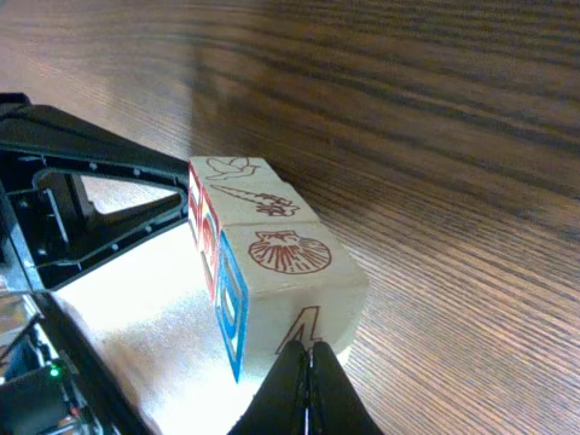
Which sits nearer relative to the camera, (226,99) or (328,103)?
(328,103)

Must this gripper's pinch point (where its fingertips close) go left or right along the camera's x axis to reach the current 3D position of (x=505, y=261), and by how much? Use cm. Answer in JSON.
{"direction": "right", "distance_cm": 5.6}

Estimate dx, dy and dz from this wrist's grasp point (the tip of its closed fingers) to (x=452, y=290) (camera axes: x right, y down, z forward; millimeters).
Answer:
(46, -12, 23)

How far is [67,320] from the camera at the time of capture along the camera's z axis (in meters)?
0.496

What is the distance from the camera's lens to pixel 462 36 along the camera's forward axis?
3.94 inches

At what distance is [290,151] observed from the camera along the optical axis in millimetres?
154

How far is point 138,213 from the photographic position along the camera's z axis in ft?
0.566

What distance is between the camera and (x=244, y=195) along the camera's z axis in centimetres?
13.0

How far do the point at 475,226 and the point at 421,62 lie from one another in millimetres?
49

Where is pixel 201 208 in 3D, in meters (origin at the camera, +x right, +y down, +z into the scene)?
(-0.030, -0.003, 0.136)

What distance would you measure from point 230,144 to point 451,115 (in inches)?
4.08

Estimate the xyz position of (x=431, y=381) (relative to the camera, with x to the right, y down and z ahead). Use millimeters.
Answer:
(48, 55, 131)

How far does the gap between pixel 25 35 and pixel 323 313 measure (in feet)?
1.336

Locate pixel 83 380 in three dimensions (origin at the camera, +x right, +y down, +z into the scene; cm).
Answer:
(-21.6, 17.1, 41.7)

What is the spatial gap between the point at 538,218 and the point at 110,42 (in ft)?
0.828

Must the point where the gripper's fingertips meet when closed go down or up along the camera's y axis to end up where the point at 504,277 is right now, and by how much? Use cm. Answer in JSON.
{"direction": "up", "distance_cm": 1.8}

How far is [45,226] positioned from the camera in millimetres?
156

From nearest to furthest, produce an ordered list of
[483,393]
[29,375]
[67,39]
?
[483,393] → [67,39] → [29,375]

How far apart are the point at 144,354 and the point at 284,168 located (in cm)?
24.5

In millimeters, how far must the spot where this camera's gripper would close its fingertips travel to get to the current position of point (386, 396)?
70

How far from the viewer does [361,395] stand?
157 mm

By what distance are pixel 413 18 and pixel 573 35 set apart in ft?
0.132

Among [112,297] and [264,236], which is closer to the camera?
[264,236]

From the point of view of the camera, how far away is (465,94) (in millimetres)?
103

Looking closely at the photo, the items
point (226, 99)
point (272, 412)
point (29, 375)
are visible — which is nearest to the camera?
point (272, 412)

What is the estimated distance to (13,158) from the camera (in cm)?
13.7
